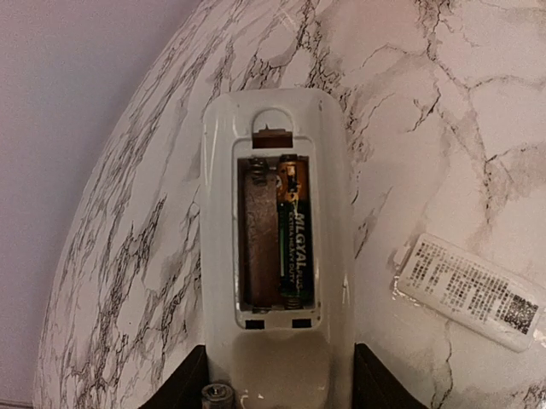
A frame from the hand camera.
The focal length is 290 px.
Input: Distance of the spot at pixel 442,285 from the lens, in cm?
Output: Around 9.1 cm
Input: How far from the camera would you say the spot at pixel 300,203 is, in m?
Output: Around 0.087 m
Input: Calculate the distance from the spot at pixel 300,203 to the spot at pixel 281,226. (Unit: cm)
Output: Around 0.9 cm
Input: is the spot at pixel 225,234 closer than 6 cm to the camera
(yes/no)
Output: No
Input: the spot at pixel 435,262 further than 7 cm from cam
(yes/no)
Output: Yes
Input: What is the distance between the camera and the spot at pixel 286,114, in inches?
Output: Around 3.6 in
